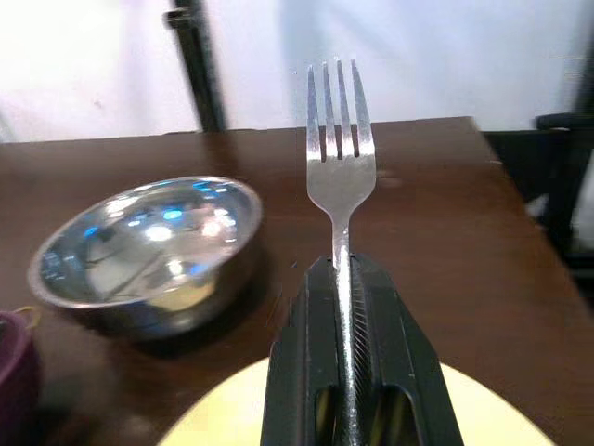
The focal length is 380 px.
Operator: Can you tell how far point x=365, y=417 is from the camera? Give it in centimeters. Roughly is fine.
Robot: That's 7 centimetres.
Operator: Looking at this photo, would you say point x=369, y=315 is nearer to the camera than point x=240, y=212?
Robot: yes
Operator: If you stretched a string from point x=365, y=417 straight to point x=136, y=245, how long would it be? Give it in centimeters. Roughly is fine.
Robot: Approximately 29 centimetres.
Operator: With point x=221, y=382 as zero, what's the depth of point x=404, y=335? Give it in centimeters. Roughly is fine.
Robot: Close to -17 centimetres.
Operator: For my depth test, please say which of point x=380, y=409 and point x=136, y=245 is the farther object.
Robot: The more distant is point x=136, y=245.
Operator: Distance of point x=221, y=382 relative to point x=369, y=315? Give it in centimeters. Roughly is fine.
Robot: Close to 20 centimetres.
